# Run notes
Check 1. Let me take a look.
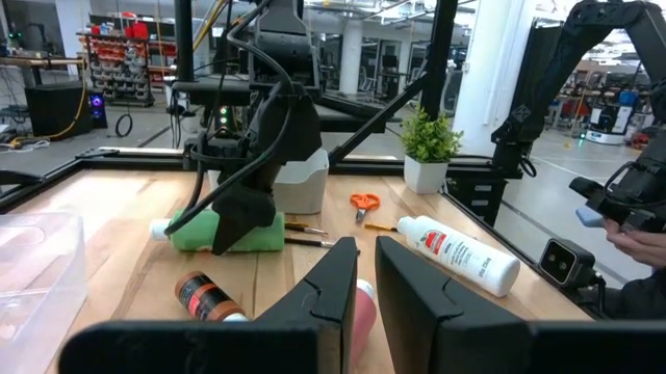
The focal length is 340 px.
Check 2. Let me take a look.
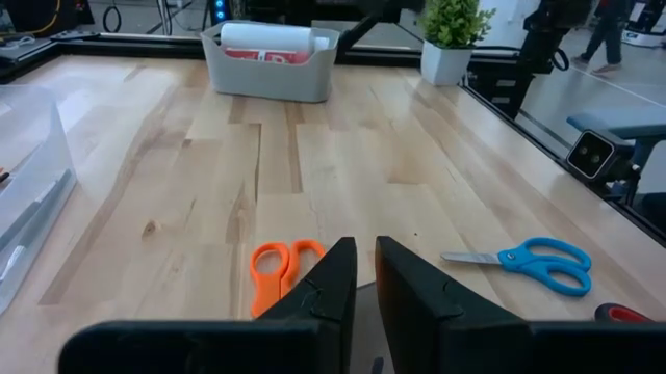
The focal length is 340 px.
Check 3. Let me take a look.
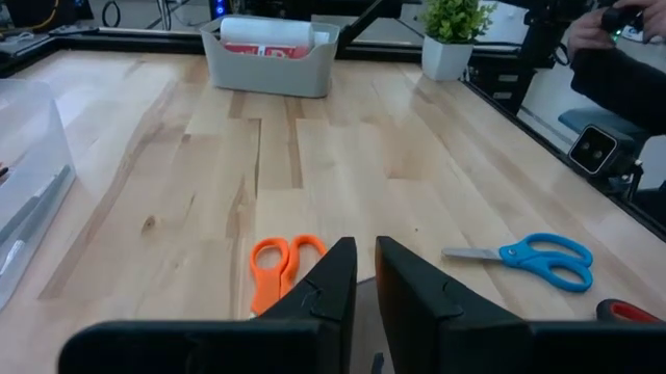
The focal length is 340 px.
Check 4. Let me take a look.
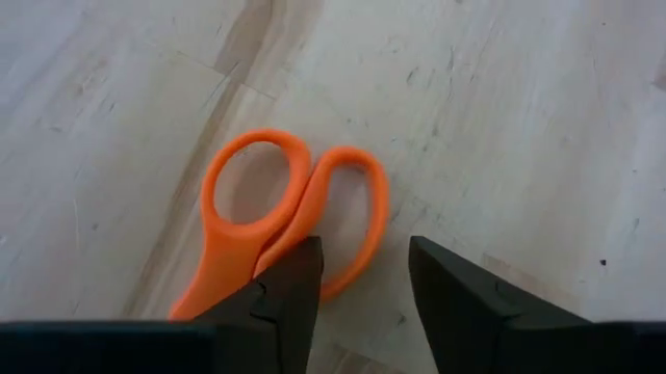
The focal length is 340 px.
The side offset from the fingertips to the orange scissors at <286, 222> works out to 1.0 inches left.
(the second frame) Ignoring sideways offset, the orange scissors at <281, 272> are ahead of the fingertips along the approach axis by 4.2 inches.
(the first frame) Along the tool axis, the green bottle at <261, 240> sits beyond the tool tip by 10.5 inches.
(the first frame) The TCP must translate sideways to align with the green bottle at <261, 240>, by 4.0 inches left.
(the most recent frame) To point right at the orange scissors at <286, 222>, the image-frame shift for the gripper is up.
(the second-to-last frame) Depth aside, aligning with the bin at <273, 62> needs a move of 4.0 inches left and 2.5 inches up.
